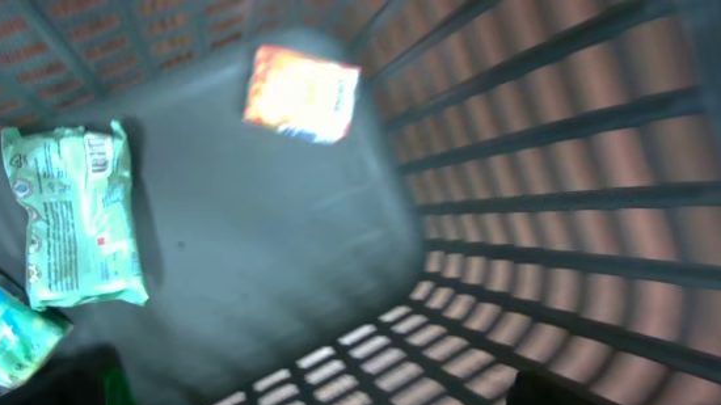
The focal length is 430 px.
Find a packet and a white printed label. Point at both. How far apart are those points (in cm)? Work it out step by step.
Packet: pixel (66, 164), depth ~ 27.0 cm
White printed label: pixel (96, 142), depth ~ 27.4 cm
Difference across the image ~ 2.3 cm
Depth difference = 27.4 - 27.0 = 0.4 cm
Straight-line distance = sqrt(difference across the image**2 + depth difference**2) = sqrt(2.3**2 + 0.4**2) = 2.3 cm
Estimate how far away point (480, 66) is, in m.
0.22
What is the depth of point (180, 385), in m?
0.32
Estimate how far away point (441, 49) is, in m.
0.24
